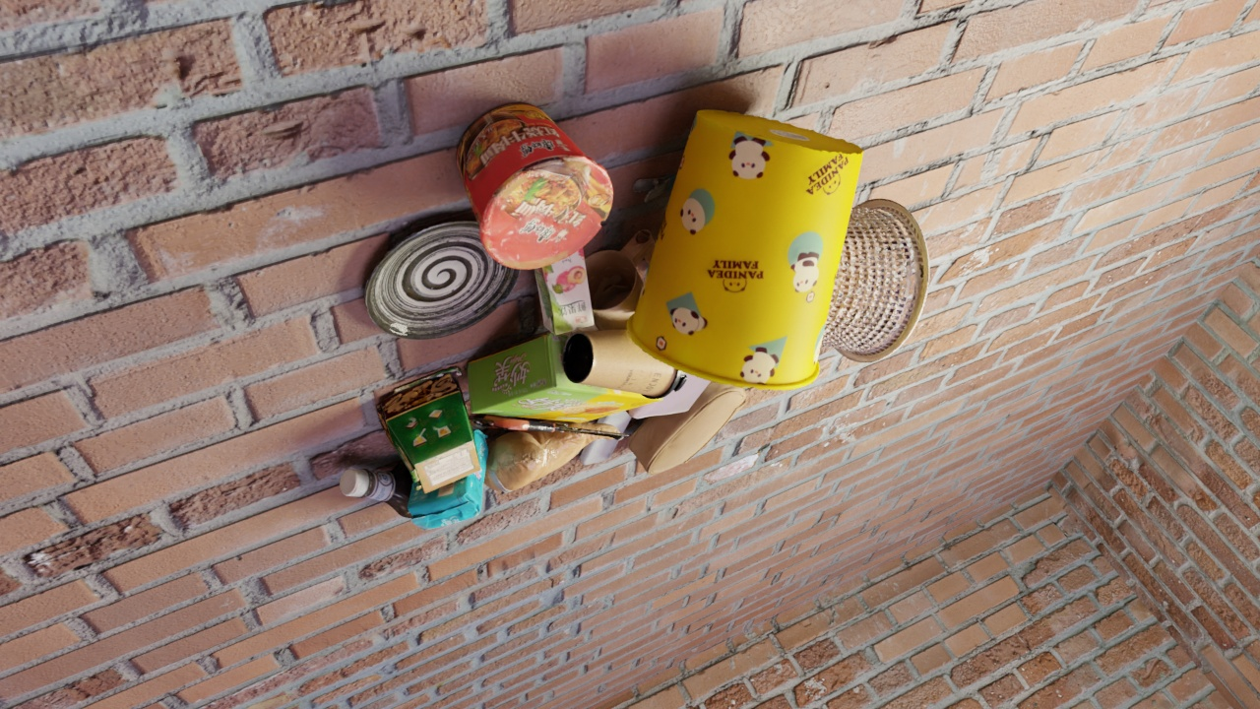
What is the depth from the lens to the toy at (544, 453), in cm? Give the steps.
Edge pixels: (486, 483), (608, 425)
Actual span across the view ≈ 19.7 cm
Span in the image = √((608 − 486)² + (483 − 425)²) = 135 px
Focal length ≈ 900 px
Distance from the camera = focal length × actual span / span in the image = 900 × 19.7 / 135 = 131.3 cm
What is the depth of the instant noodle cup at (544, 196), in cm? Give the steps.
Edge pixels: (534, 105), (534, 269)
Actual span across the view ≈ 16.1 cm
Span in the image = 269 − 105 = 164 px
Distance from the camera = focal length × actual span / span in the image = 900 × 16.1 / 164 = 88.4 cm
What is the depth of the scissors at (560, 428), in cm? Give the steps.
Edge pixels: (473, 419), (625, 433)
Actual span across the view ≈ 20.5 cm
Span in the image = √((625 − 473)² + (433 − 419)²) = 153 px
Distance from the camera = focal length × actual span / span in the image = 900 × 20.5 / 153 = 120.6 cm
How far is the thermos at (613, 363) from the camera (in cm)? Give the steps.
Edge pixels: (562, 351), (679, 375)
Actual span across the view ≈ 14.3 cm
Span in the image = √((679 − 562)² + (375 − 351)²) = 119 px
Distance from the camera = focal length × actual span / span in the image = 900 × 14.3 / 119 = 108.2 cm
